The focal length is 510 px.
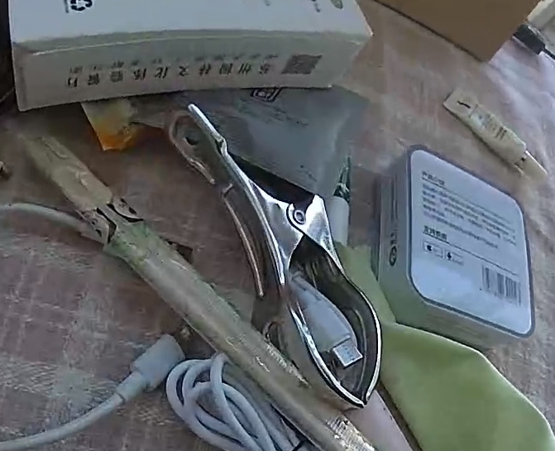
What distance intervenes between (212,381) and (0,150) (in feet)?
0.354

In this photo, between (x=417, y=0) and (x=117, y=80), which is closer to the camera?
(x=117, y=80)

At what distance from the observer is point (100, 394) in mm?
138

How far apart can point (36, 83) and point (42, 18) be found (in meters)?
0.022

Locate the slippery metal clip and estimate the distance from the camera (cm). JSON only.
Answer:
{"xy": [288, 253], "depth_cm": 15.3}

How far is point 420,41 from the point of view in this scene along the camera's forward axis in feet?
0.919

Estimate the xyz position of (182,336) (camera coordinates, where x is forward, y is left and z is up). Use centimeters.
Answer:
(15.2, 2.9, -3.4)

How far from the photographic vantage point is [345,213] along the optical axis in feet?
0.608

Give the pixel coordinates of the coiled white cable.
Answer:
(237, 419)

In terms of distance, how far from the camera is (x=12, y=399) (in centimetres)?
12.7

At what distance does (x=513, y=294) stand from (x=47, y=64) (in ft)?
0.604

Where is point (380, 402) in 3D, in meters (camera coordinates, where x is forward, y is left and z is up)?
(0.151, -0.033, -0.055)

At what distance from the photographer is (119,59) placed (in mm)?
145

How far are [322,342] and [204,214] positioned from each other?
0.061 meters

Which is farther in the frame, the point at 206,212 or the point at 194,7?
the point at 206,212

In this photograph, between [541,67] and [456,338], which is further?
[541,67]

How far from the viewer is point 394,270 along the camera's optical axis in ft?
0.574

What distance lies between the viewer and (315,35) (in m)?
0.165

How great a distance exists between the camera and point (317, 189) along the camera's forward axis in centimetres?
16.5
